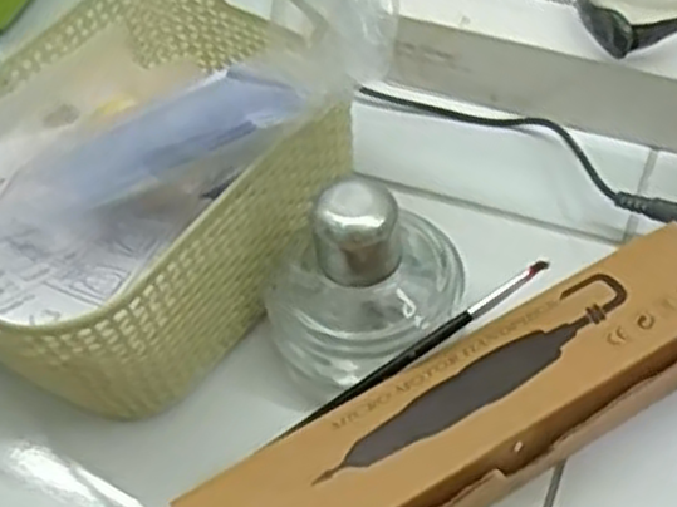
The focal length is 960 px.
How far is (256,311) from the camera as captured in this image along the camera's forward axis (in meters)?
0.39

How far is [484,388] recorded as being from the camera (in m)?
0.33

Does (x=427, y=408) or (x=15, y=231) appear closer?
(x=427, y=408)

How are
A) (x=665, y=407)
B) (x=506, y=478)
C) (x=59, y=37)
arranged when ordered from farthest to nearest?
(x=59, y=37), (x=665, y=407), (x=506, y=478)

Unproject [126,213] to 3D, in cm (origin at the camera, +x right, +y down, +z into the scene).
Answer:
(-8.1, -1.5, 40.3)

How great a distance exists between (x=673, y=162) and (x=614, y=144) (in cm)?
2.9

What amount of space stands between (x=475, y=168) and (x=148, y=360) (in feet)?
0.61

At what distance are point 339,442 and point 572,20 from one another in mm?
220

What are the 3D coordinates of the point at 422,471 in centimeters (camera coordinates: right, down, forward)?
(2.8, 7.3, 31.9)

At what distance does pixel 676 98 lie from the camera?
406 mm

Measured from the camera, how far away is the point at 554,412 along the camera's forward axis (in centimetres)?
32.5

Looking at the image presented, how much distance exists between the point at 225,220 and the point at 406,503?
0.12 m

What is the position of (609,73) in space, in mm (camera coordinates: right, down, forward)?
(119, -80, 410)

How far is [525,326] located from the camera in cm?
34.6

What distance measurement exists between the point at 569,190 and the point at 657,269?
11.0cm

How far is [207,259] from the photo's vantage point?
350 mm

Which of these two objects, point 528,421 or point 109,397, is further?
point 109,397

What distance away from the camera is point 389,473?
321mm

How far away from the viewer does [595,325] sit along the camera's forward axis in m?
0.34

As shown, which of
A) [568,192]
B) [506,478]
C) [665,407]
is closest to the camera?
[506,478]

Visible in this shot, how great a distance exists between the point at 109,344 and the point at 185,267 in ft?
0.11

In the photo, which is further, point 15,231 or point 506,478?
point 15,231

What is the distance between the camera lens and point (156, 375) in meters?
0.36
